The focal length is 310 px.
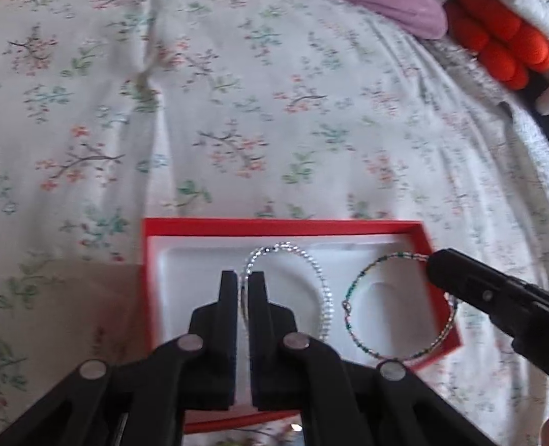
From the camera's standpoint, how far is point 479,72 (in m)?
0.58

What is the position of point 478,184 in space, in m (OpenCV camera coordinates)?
(0.285, -0.048, 0.366)

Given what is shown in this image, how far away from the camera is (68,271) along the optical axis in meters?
0.14

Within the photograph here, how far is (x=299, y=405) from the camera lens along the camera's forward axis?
71 mm

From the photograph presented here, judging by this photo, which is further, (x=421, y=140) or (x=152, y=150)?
(x=421, y=140)

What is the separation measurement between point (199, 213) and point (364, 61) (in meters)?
0.29

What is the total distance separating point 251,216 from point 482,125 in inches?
17.82

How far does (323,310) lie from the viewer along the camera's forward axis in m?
0.17

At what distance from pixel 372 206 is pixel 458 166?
0.630ft

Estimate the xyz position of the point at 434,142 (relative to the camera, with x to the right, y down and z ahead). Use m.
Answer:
(0.206, -0.098, 0.353)

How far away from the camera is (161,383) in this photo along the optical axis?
0.06 m

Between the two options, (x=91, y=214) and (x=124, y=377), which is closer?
(x=124, y=377)

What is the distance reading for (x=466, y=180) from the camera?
0.35 metres

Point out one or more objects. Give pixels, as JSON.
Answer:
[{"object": "clear beaded bracelet", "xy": [320, 285]}, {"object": "orange plush", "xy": [503, 41]}, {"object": "dark green beaded bracelet", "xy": [361, 285]}]

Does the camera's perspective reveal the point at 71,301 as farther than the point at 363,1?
No

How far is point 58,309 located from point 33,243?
43mm

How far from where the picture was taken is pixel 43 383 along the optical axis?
11.2 cm

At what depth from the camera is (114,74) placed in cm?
21.9
